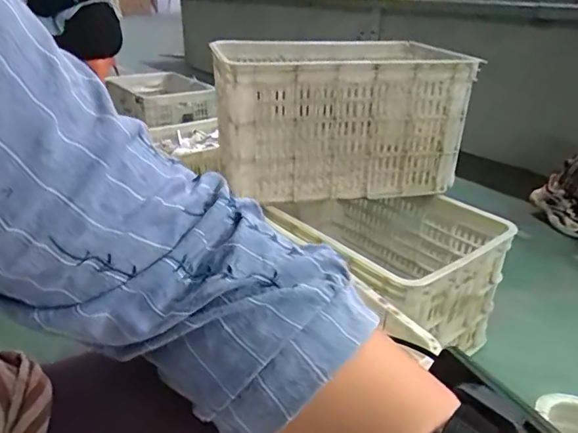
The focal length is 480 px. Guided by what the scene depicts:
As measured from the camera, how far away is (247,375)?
236 mm

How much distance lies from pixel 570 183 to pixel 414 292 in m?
0.963

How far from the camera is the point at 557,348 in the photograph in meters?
1.209

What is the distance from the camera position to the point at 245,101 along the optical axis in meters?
0.851

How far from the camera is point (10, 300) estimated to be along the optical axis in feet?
0.863

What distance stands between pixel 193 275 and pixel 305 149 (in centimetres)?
72.3

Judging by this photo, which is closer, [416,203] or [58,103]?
[58,103]

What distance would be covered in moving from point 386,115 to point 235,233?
710 millimetres

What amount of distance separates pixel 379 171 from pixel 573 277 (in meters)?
0.690

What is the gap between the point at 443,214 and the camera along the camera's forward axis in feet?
3.422

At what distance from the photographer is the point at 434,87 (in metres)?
0.946

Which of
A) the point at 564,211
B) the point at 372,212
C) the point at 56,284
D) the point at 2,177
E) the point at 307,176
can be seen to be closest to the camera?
the point at 2,177

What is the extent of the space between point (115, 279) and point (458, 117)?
84.4 cm

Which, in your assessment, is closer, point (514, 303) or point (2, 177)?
point (2, 177)

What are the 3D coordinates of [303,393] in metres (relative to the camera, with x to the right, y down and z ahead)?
(0.007, 0.084, 0.226)

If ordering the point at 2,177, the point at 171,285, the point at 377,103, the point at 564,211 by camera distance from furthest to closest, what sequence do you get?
the point at 564,211, the point at 377,103, the point at 171,285, the point at 2,177

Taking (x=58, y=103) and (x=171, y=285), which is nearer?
(x=58, y=103)

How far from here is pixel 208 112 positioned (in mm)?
2013

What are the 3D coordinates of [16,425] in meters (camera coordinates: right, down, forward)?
(-0.181, 0.139, 0.316)

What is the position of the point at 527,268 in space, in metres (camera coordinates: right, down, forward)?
(0.669, 0.146, 1.336)

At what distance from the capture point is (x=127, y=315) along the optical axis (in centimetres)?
25.4

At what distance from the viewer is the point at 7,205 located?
206 mm

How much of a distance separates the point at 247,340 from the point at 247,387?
0.88 inches
